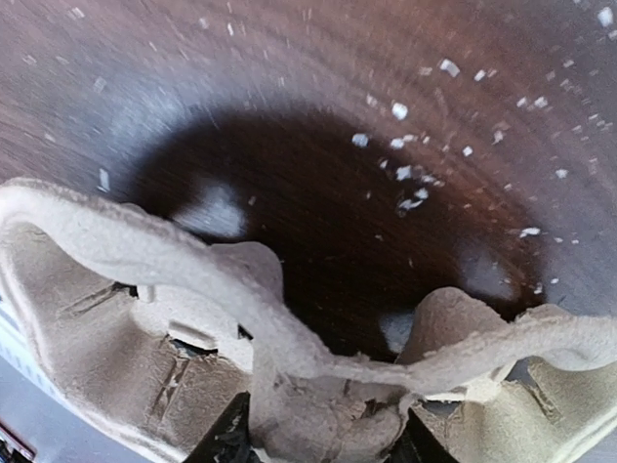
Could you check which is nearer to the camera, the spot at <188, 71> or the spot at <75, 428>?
spot at <188, 71>

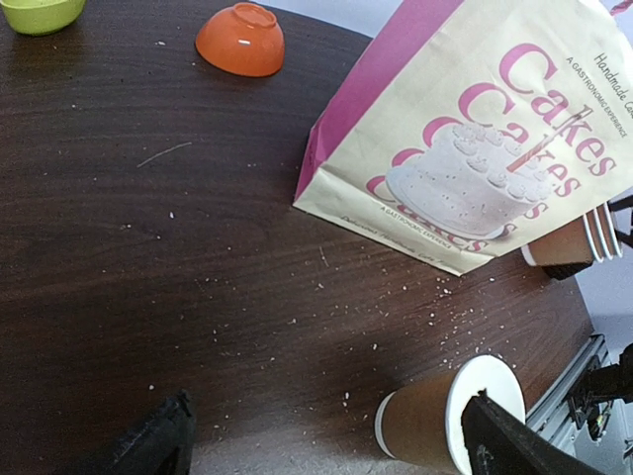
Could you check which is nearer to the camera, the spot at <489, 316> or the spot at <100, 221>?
spot at <100, 221>

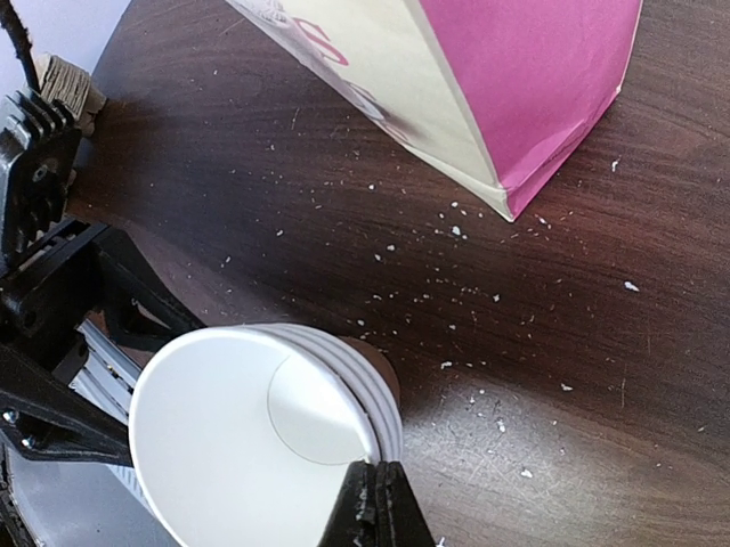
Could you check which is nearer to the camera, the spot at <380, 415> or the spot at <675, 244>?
spot at <380, 415>

